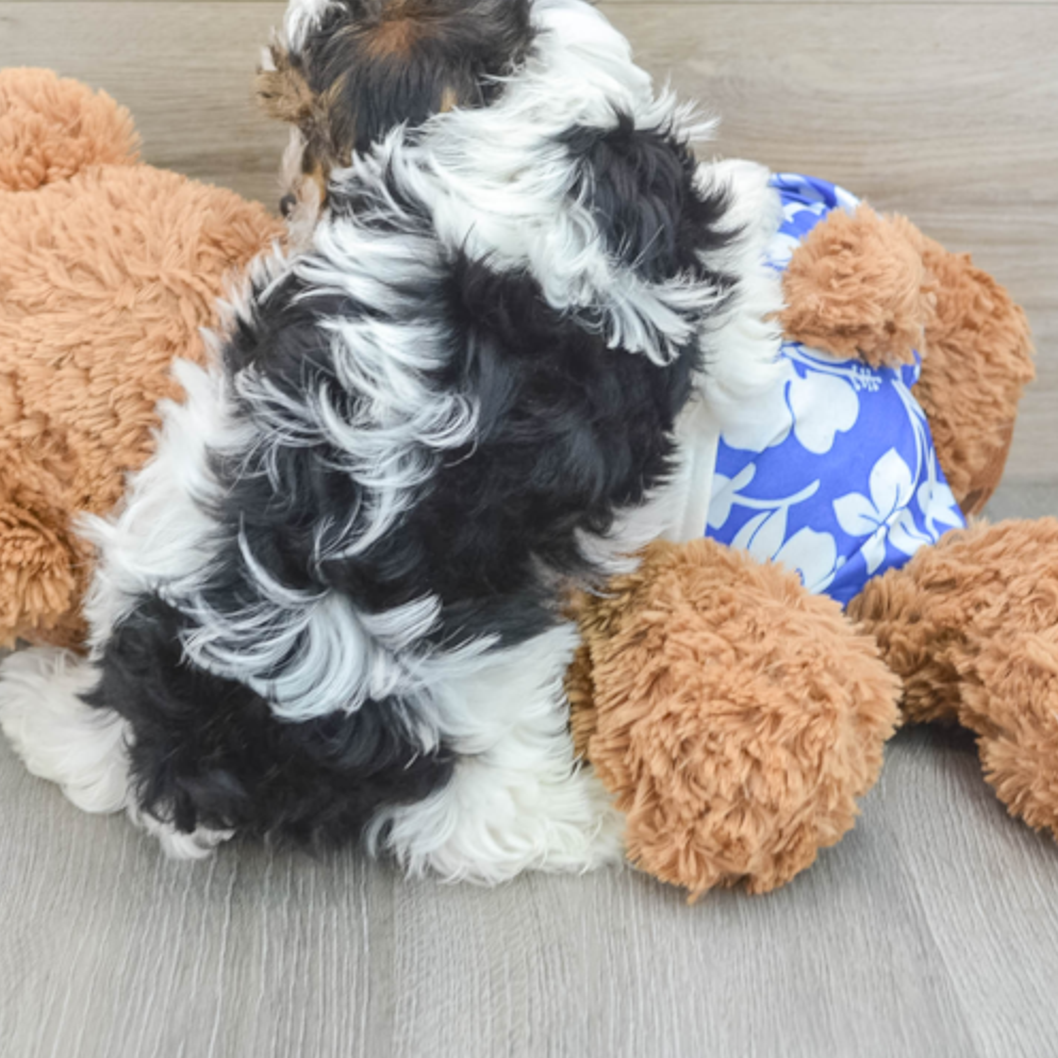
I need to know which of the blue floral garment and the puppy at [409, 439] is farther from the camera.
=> blue floral garment
